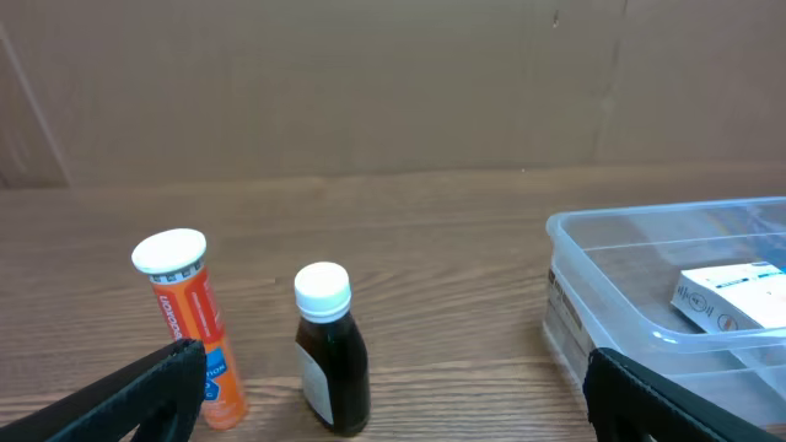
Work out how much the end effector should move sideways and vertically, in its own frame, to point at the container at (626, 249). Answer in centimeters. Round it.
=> It's 19 cm to the right and 9 cm down in the gripper's frame.
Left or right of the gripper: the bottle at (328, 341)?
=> For the bottle at (328, 341), it's left.
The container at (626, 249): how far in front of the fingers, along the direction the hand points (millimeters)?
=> Around 205 mm forward.
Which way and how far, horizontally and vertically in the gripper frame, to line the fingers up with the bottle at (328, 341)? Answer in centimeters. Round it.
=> The sideways and vertical offset from the gripper's axis to the bottle at (328, 341) is 4 cm to the left and 8 cm down.
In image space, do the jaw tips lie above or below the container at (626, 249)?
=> The jaw tips appear below the container at (626, 249) in the shot.
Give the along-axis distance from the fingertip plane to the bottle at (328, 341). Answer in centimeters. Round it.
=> Roughly 10 cm.
